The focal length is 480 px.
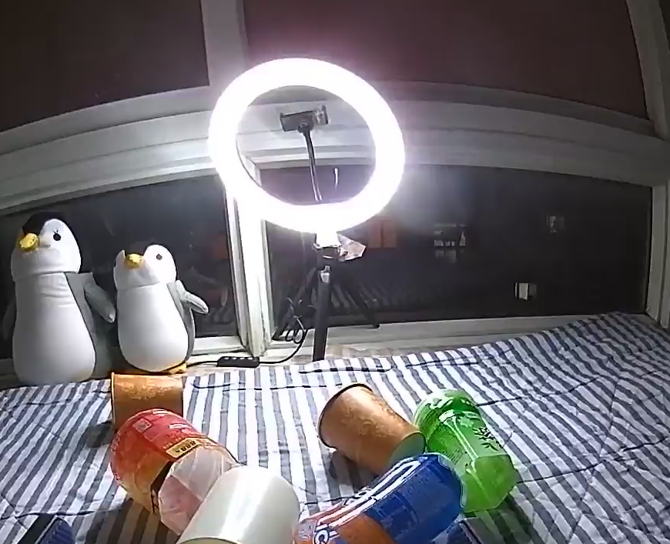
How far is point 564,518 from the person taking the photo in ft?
1.100

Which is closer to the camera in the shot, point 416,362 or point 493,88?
point 416,362

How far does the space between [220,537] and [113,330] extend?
0.586m

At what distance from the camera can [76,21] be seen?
0.687m

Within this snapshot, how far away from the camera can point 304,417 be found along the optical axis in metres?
0.542

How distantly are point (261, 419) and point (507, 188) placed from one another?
0.637m

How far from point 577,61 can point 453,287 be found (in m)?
0.576

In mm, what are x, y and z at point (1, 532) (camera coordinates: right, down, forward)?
(-304, 226, 305)

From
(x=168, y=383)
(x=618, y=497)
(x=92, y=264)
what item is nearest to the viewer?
(x=618, y=497)

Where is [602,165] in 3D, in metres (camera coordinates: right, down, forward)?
(0.542, -0.243, 0.843)

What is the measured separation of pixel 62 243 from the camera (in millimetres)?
671

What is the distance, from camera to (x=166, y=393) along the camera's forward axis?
0.517 m

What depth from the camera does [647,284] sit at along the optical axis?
958 mm

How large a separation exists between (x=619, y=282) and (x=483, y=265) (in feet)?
1.198

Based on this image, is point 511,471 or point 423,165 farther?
point 423,165

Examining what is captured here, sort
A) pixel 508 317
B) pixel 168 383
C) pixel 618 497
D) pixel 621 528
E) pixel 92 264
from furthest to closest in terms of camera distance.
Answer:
pixel 508 317, pixel 92 264, pixel 168 383, pixel 618 497, pixel 621 528

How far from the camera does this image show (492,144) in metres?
0.801

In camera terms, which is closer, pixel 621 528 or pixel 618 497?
pixel 621 528

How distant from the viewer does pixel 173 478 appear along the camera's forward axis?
12.08 inches

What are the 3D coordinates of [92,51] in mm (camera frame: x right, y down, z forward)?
(-396, -418, 703)

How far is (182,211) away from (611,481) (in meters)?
0.748

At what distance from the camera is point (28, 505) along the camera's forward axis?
352 millimetres

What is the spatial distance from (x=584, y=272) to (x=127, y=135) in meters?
0.915
